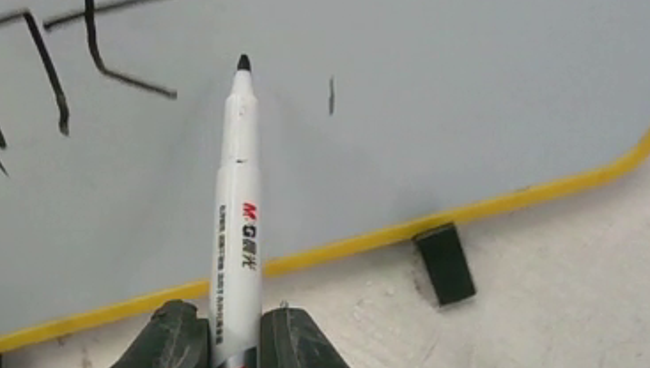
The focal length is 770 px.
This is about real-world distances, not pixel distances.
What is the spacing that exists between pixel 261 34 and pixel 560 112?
9.3 cm

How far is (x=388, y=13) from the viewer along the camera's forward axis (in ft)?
0.669

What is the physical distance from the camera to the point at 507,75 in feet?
0.729

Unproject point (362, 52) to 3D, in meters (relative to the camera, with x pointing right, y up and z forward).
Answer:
(0.009, 0.035, 0.209)

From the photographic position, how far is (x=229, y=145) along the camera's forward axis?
0.165 m

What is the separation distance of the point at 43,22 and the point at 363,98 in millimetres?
87

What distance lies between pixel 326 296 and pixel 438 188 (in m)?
0.055

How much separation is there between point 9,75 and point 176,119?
44 millimetres

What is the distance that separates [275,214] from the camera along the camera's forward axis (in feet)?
0.760

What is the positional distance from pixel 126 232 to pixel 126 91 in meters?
0.046

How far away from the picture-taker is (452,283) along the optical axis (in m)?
0.248

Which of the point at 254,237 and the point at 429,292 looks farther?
the point at 429,292

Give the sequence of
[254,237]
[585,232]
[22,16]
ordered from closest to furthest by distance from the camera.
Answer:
[254,237] < [22,16] < [585,232]

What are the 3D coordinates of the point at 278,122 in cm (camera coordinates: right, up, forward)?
(-1.3, 1.7, 21.5)

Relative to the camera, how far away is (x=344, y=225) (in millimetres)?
240

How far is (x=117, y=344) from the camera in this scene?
0.257 m

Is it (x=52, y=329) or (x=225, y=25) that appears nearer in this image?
(x=225, y=25)

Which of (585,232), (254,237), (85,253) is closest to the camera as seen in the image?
(254,237)

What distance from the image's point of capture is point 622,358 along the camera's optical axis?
0.251m

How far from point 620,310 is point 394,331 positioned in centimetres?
7.3

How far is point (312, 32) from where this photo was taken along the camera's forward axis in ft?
0.665

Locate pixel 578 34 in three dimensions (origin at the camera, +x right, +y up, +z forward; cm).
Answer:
(6.8, 4.1, 22.0)

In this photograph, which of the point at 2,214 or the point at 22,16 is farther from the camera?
the point at 2,214
